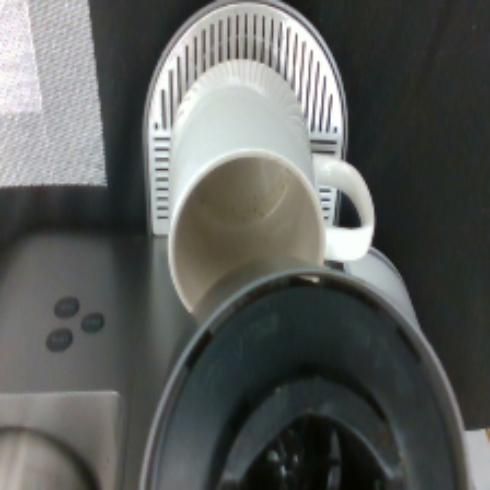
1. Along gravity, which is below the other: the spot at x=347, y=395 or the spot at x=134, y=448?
It's the spot at x=134, y=448.
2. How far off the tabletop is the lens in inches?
It's 14.8 in up.
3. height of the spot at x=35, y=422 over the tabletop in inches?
It's 5.3 in up.
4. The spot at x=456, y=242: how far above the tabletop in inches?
Its height is 0.0 in.
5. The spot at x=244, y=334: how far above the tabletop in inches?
It's 9.6 in up.
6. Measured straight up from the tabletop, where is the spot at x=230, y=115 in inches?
It's 2.9 in up.
